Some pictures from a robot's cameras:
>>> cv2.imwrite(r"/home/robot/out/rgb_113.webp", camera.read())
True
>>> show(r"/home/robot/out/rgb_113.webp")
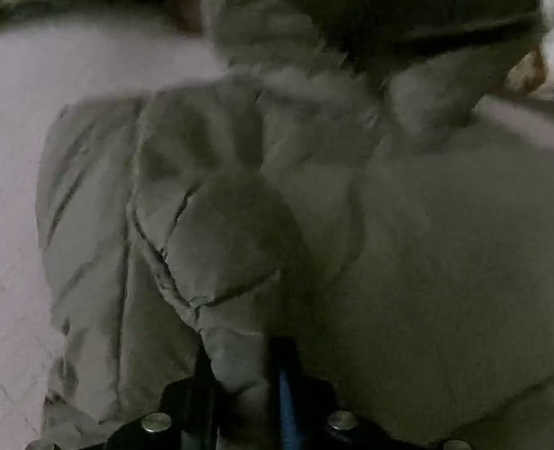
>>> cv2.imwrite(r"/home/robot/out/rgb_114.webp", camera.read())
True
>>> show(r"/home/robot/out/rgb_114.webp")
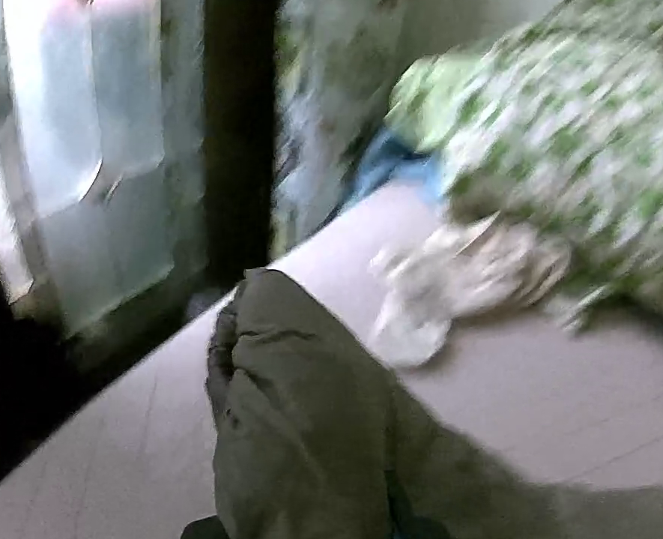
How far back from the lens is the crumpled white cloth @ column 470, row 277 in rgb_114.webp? Around 392 mm.
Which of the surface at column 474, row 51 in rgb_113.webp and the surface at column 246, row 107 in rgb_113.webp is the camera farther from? The surface at column 474, row 51 in rgb_113.webp.
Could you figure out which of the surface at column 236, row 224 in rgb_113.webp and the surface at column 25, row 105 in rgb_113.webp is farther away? The surface at column 25, row 105 in rgb_113.webp.
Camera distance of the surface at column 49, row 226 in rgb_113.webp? Around 160 mm.
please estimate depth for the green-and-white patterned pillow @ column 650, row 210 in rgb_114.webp Around 331 mm.
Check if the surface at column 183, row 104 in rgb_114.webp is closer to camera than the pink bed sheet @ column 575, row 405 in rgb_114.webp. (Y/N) N.
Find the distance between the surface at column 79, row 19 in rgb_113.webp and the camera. Around 327 mm.
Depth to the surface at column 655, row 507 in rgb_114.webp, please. Around 205 mm.
